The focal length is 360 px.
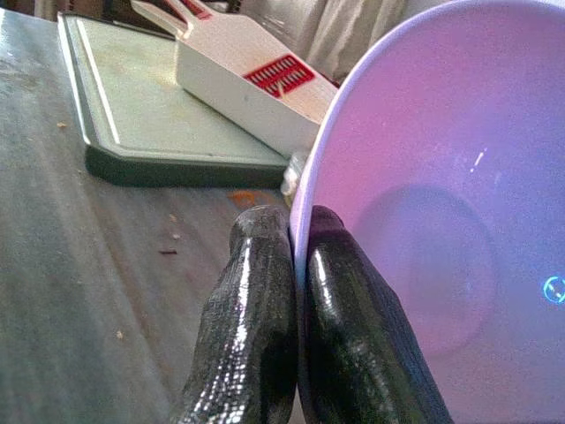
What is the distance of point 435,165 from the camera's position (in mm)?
137

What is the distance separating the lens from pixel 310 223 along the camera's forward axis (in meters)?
0.077

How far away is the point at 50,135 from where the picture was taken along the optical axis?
264mm

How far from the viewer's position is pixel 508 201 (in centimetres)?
14.3

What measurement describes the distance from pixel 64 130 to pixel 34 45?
18.5 centimetres

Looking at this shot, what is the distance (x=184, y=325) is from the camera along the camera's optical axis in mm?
177

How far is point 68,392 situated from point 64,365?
12 millimetres

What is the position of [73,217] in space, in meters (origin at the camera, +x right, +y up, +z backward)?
(-0.122, -0.006, -0.206)

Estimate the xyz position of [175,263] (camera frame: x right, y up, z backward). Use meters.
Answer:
(-0.063, -0.033, -0.206)

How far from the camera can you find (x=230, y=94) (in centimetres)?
34.4

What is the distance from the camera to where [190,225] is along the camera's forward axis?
237mm

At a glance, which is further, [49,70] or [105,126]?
[49,70]

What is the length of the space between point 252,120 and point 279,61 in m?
0.082

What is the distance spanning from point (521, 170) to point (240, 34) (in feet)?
1.085

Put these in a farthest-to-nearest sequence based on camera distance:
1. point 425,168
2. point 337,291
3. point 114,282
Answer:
1. point 114,282
2. point 425,168
3. point 337,291

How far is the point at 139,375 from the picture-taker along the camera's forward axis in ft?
0.494

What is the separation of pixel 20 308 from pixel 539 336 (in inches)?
8.45

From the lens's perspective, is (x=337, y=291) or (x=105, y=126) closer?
(x=337, y=291)

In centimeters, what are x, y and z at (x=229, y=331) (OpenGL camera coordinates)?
(-0.9, -2.0, -5.7)

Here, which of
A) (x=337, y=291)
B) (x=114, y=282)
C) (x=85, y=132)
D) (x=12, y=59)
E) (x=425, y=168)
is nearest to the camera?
(x=337, y=291)

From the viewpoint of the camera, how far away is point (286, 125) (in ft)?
1.070

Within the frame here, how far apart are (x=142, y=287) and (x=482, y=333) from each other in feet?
0.523

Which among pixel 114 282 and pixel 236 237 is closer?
pixel 236 237
